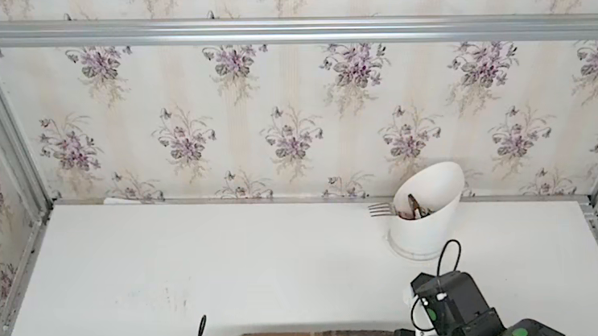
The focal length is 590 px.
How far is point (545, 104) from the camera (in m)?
1.116
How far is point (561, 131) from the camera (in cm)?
116.3
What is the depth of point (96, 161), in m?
1.194
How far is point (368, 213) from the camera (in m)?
1.006
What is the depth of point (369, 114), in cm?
112.8
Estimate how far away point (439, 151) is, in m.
1.192
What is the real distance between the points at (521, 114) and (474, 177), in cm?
16.5
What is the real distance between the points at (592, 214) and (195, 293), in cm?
85.2
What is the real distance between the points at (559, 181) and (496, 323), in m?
0.724
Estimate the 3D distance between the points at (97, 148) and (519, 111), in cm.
82.9
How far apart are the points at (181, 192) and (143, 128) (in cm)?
16.4
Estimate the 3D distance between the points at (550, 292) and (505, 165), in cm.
29.2
